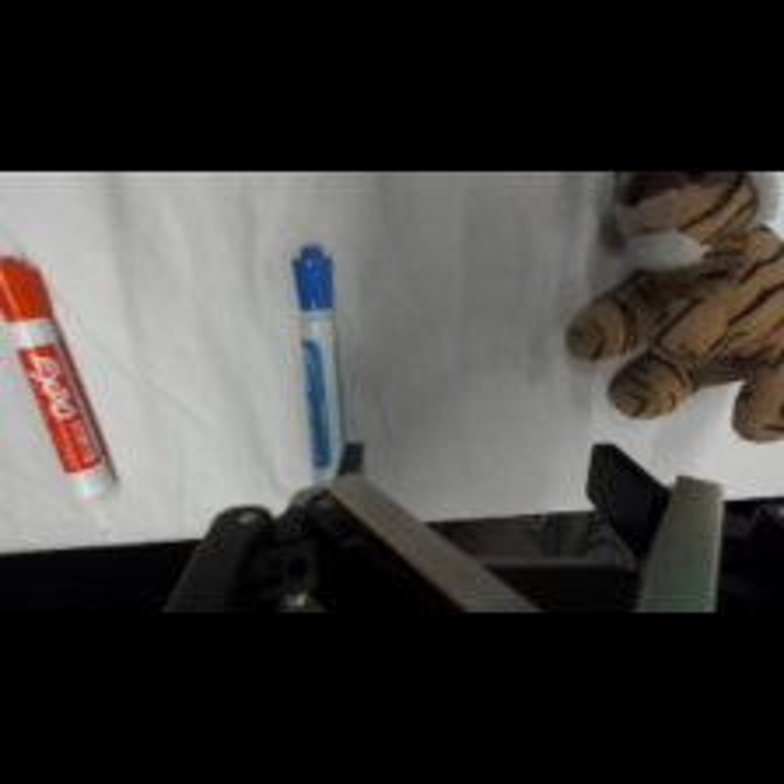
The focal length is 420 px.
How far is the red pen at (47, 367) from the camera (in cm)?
20.6
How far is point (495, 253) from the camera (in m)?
0.22
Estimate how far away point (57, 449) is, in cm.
21.9
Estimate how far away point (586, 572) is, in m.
0.09
